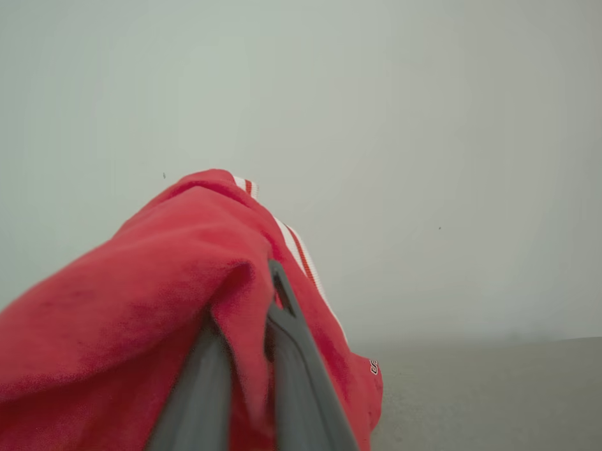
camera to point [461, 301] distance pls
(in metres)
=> Roughly 0.69 m.
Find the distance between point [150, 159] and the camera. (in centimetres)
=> Looks like 47 cm.
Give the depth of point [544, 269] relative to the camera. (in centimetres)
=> 73 cm, roughly.
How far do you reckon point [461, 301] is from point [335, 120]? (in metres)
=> My estimate is 0.46 m.
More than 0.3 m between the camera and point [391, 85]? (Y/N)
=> Y
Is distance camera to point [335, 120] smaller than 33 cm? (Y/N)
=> N
